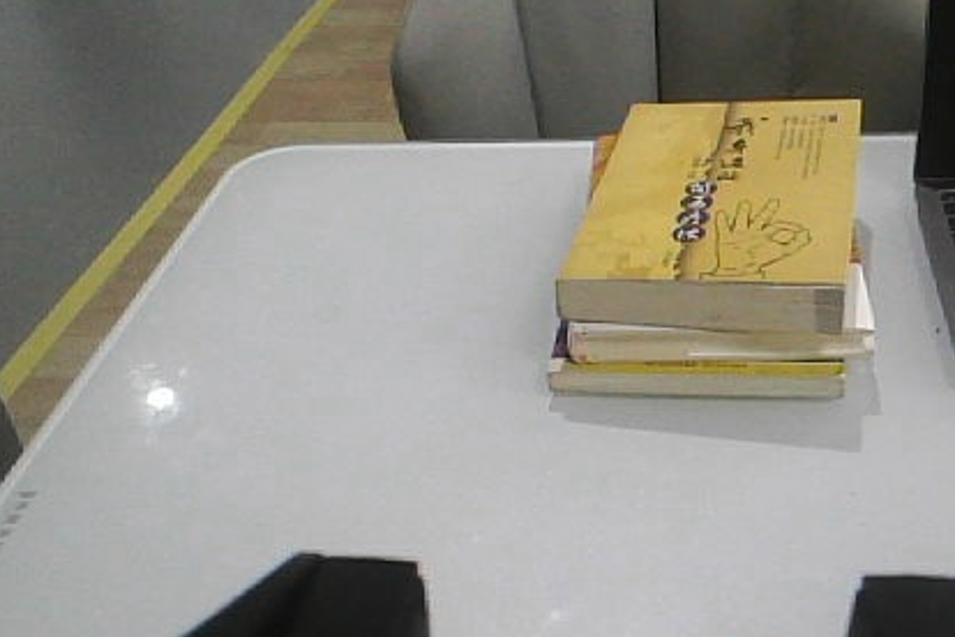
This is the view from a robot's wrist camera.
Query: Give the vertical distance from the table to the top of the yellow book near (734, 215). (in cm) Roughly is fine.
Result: The top of the yellow book near (734, 215) is 7 cm above the table.
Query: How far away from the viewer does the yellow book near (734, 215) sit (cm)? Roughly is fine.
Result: The picture puts the yellow book near (734, 215) at a depth of 60 cm.
